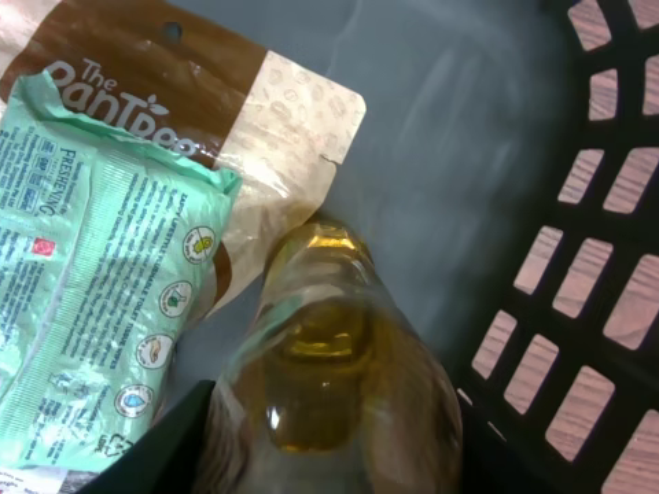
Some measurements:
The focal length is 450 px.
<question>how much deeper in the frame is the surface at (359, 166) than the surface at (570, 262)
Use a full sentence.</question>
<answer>With the surface at (570, 262) set to zero depth, the surface at (359, 166) sits at 2.8 centimeters.</answer>
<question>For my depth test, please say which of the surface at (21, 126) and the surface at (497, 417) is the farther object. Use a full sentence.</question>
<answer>In terms of distance to the camera, between the surface at (21, 126) and the surface at (497, 417) the larger belongs to the surface at (497, 417).</answer>
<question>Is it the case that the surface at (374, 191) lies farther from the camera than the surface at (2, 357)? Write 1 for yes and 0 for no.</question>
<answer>1</answer>
